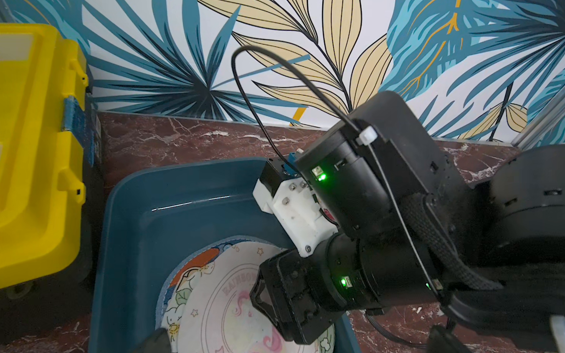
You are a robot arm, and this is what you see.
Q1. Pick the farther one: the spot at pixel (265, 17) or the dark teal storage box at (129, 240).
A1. The spot at pixel (265, 17).

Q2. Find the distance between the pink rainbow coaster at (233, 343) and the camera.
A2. 11.6 in.

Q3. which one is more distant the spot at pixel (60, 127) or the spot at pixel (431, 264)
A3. The spot at pixel (60, 127).

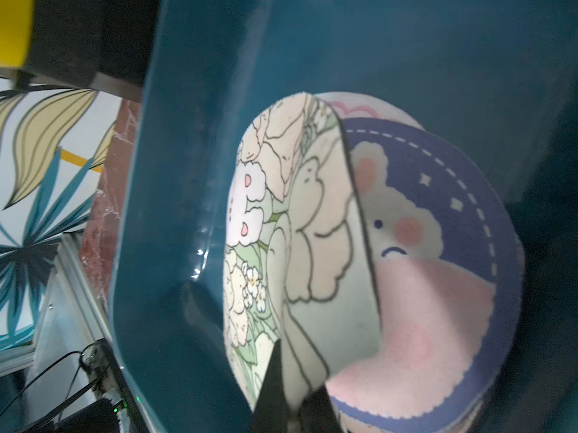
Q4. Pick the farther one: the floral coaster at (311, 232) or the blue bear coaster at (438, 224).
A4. The blue bear coaster.

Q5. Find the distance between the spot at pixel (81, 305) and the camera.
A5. 16.2 in.

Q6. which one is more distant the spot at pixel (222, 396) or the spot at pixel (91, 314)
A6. The spot at pixel (91, 314).

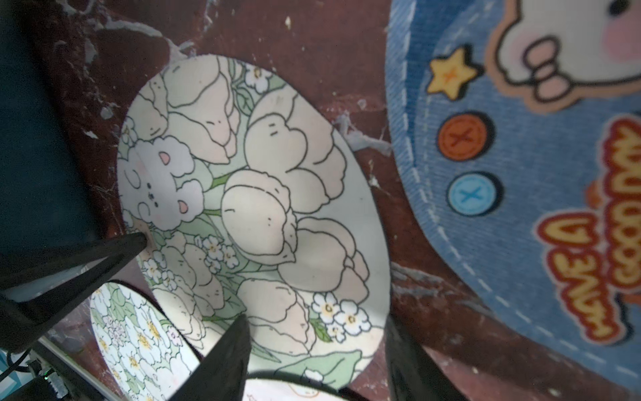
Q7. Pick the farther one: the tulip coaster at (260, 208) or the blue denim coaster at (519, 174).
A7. The tulip coaster.

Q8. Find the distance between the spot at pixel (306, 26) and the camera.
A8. 3.2 in.

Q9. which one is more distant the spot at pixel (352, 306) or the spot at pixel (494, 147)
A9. The spot at pixel (352, 306).

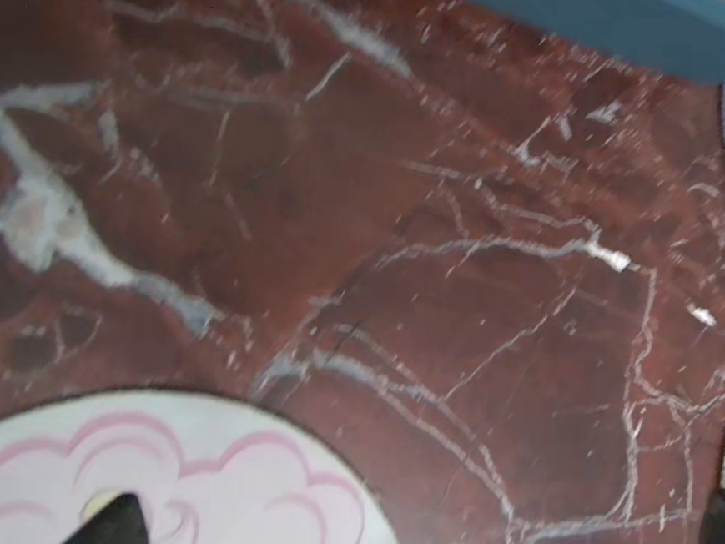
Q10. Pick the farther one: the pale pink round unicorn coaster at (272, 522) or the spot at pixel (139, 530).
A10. The pale pink round unicorn coaster at (272, 522).

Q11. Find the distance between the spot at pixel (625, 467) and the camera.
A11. 8.8 in.

